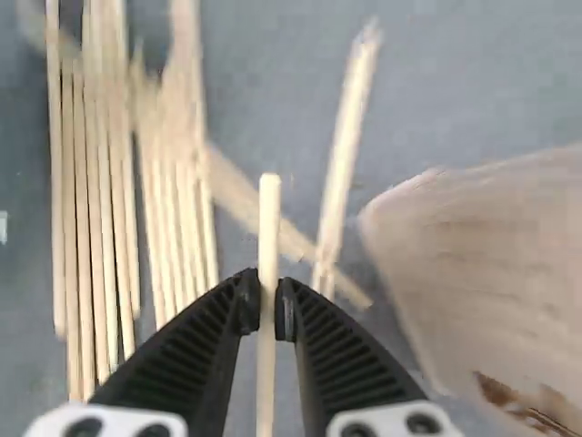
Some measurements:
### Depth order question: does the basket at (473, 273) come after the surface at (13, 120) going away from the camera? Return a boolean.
False

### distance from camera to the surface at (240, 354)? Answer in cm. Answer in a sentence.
In camera coordinates, the surface at (240, 354) has a depth of 24.7 centimeters.

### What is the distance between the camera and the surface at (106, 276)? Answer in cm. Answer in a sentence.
The depth of the surface at (106, 276) is 22.4 centimeters.

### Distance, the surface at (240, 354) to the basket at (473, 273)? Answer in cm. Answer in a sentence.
The actual distance between the surface at (240, 354) and the basket at (473, 273) is close to 14.3 centimeters.

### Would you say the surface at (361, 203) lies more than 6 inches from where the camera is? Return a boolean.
True

